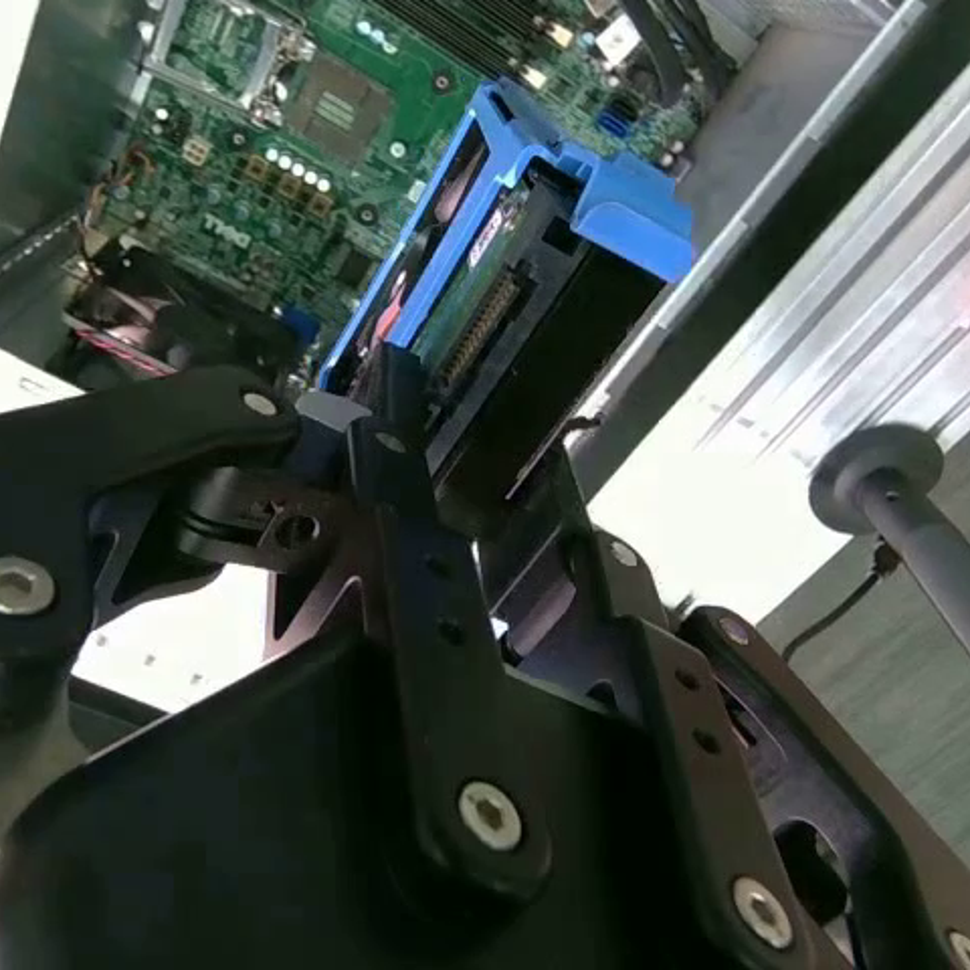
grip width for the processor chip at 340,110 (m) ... 0.04
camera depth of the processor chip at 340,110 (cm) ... 39
